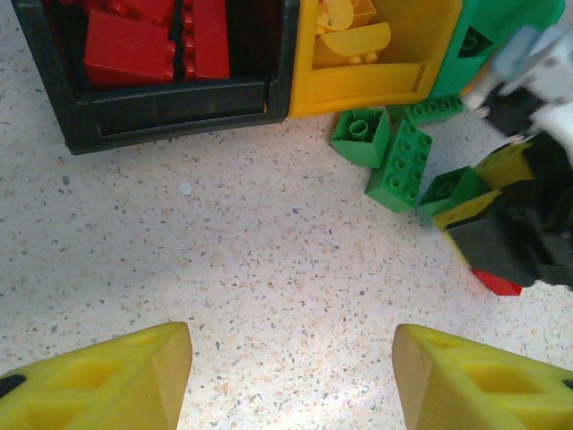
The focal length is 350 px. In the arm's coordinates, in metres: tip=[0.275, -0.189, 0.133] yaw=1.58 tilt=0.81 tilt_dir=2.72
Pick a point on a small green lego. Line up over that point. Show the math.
Small green lego: pixel (395, 183)
Going straight down, the gripper lands at: (207, 320)
Error right in the image ~ 0.123 m
Error up in the image ~ 0.094 m
Image right, in the arm's axes = (cos(yaw), sin(yaw)) = (cos(1.58), sin(1.58)) = (-0.009, 1.000)
Image up, in the arm's axes = (-sin(yaw), cos(yaw)) = (-1.000, -0.009)
Move = error right * image right + error up * image up = 0.123 * (-0.009, 1.000) + 0.094 * (-1.000, -0.009) = (-0.095, 0.122) m
Target = tip + move = (0.275, -0.189) + (-0.095, 0.122) = (0.180, -0.067) m
Distance to move = sqrt((-0.095)**2 + 0.122**2) = 0.155 m
Lined up already (within 0.02 m)? 0.155 >= 0.02, so no
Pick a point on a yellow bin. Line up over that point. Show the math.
Yellow bin: pixel (423, 24)
Going straight down, the gripper lands at: (207, 320)
Error right in the image ~ 0.126 m
Error up in the image ~ 0.199 m
Image right, in the arm's axes = (cos(yaw), sin(yaw)) = (cos(1.58), sin(1.58)) = (-0.009, 1.000)
Image up, in the arm's axes = (-sin(yaw), cos(yaw)) = (-1.000, -0.009)
Move = error right * image right + error up * image up = 0.126 * (-0.009, 1.000) + 0.199 * (-1.000, -0.009) = (-0.200, 0.124) m
Target = tip + move = (0.275, -0.189) + (-0.200, 0.124) = (0.075, -0.065) m
Distance to move = sqrt((-0.200)**2 + 0.124**2) = 0.235 m
Lined up already (within 0.02 m)? 0.235 >= 0.02, so no
